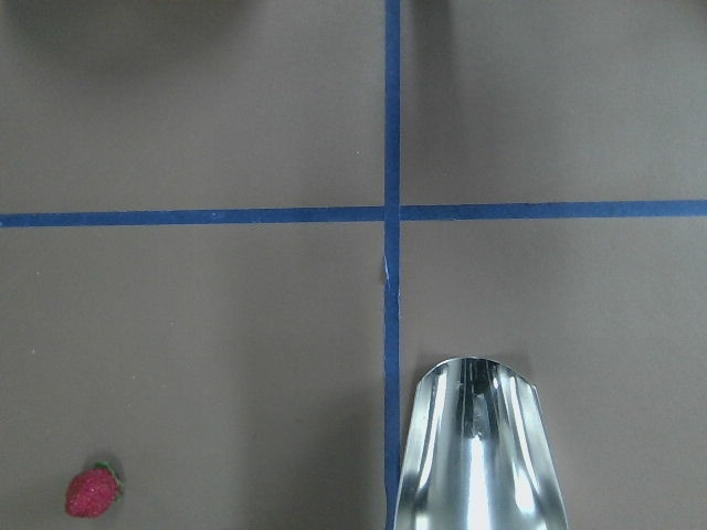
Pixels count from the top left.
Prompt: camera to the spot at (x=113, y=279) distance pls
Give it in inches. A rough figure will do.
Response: 14 in

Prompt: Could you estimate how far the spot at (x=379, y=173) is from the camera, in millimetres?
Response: 338 mm

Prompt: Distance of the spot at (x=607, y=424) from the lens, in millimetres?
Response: 314 mm

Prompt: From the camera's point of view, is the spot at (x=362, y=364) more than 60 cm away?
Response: no

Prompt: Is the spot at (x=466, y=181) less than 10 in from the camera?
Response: no

